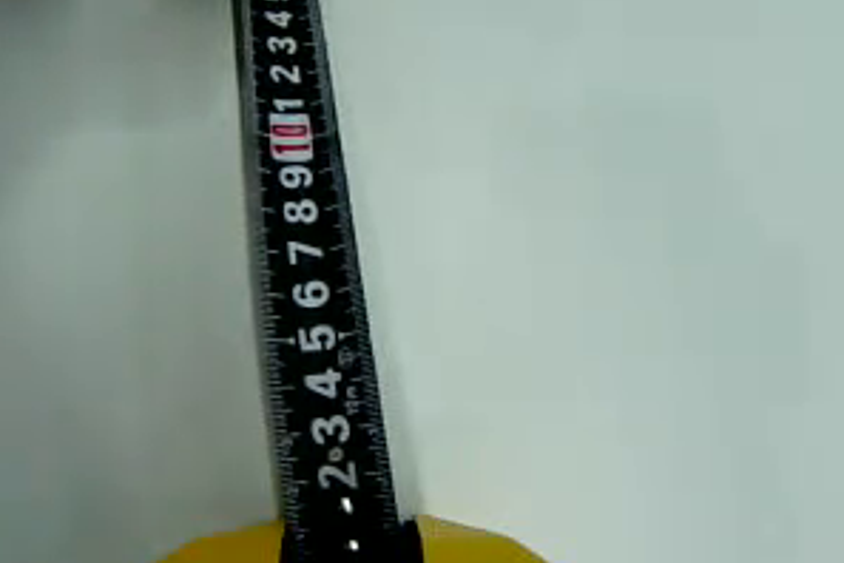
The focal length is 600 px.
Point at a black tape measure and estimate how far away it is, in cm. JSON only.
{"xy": [339, 516], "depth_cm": 10.9}
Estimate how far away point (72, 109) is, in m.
0.16
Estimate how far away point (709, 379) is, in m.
0.13
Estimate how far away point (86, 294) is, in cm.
14.2
